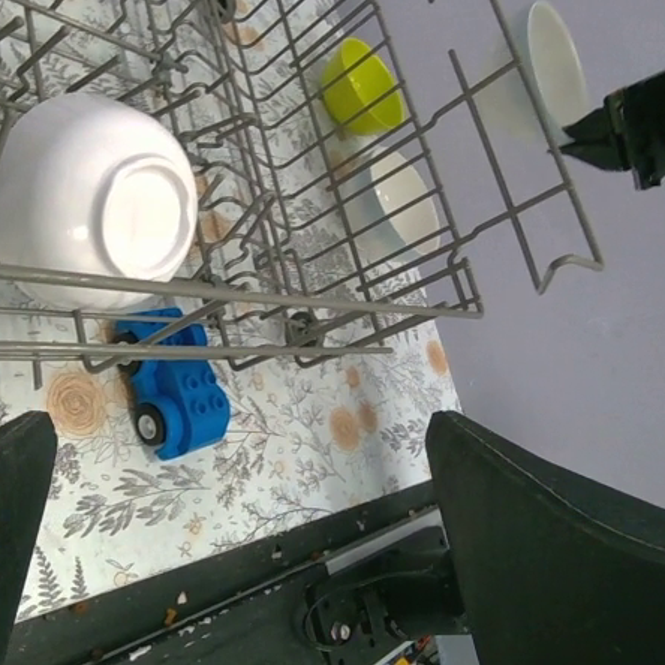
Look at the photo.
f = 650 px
> The glossy white bowl near x=93, y=187 is on the left or the right of the end effector?
(1) right
(2) left
(2) left
> Does the blue toy car lie on the left-hand or right-hand side of the gripper?
(1) right
(2) left
(2) left
> Going 10 inches along the direction the fingers point: short of the blue toy car still?
(1) Yes
(2) No
(2) No
> how far away is the glossy white bowl near x=93, y=187 from the camera in this shot
(1) 11 inches
(2) 2 inches
(3) 5 inches
(1) 11 inches
